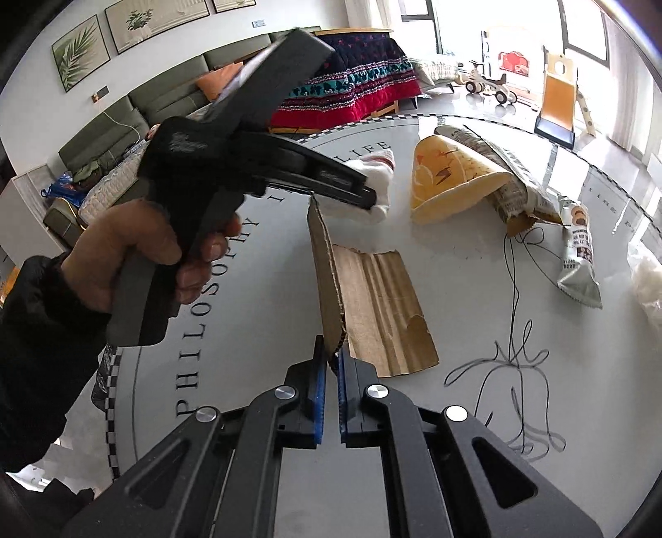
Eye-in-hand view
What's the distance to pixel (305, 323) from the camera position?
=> By my estimate, pixel (305, 323) is 174 millimeters from the camera.
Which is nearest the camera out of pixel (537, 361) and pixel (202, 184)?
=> Of pixel (537, 361) and pixel (202, 184), the camera is closer to pixel (202, 184).
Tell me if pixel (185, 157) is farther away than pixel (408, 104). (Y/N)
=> N
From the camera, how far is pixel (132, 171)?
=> The range from the camera to pixel (132, 171) is 1049 millimeters.
